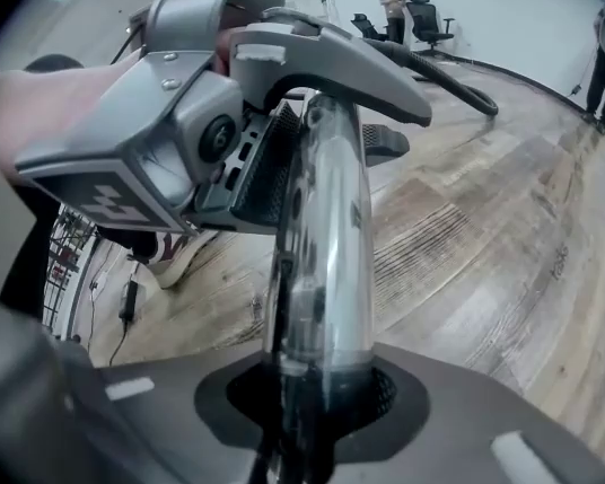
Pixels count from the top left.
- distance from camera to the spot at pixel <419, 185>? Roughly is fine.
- 11 inches
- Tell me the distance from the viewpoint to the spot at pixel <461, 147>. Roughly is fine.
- 12 inches
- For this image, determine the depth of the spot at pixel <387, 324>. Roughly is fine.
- 7 inches
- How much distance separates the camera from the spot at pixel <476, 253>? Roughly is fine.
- 7 inches
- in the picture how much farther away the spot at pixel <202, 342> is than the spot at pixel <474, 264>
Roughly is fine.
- 3 inches
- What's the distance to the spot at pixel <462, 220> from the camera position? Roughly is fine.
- 8 inches
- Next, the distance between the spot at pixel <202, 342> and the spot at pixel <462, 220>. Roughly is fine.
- 19 inches
